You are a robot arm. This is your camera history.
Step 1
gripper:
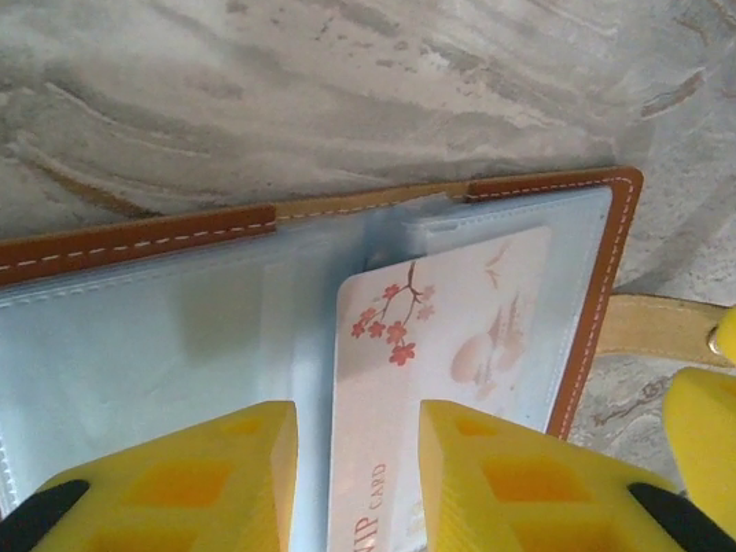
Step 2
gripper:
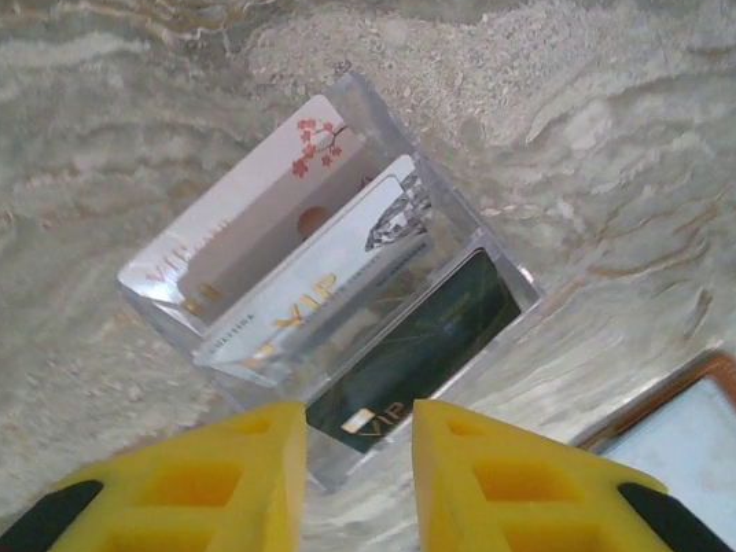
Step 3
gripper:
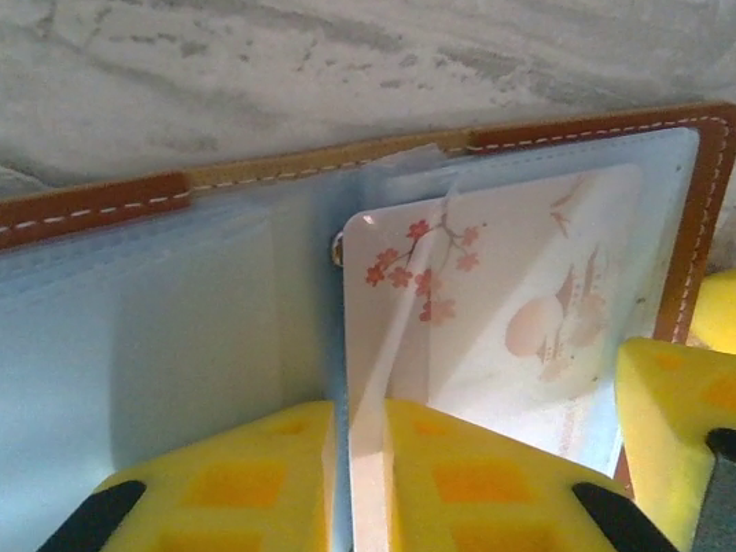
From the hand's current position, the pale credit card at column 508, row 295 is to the right.
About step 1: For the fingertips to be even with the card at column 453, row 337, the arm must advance 2.4 centimeters.
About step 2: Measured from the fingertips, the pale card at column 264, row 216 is 9.7 centimeters away.
